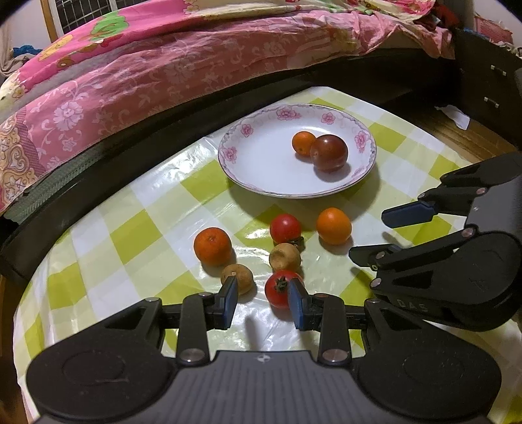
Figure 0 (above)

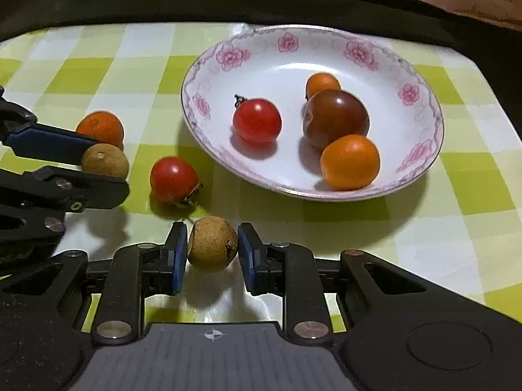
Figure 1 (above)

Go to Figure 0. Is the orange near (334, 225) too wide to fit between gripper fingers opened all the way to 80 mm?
No.
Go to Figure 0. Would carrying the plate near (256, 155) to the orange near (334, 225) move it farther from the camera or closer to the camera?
Closer.
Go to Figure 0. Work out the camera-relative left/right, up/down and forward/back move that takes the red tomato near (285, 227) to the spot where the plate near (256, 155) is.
Left by 28 mm, up by 89 mm, forward by 85 mm.
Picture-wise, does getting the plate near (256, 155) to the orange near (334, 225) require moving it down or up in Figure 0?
Down.
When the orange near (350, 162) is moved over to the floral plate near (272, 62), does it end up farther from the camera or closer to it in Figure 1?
Farther.
